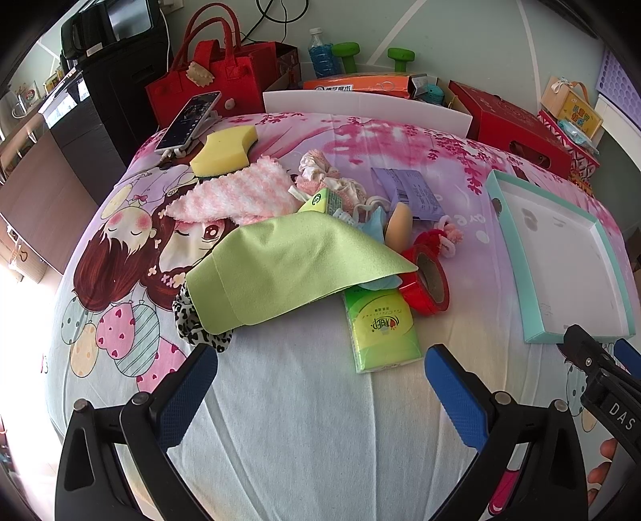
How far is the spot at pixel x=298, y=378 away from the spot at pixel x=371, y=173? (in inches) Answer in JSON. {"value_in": 9.6}
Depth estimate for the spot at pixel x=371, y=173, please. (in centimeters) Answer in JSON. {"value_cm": 28.1}
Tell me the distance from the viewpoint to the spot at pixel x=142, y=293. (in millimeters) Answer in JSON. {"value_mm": 207}
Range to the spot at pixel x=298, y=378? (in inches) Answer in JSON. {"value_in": 6.7}
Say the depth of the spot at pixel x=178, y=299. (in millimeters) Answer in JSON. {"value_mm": 160}
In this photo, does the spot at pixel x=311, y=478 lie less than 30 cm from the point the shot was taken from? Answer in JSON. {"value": true}
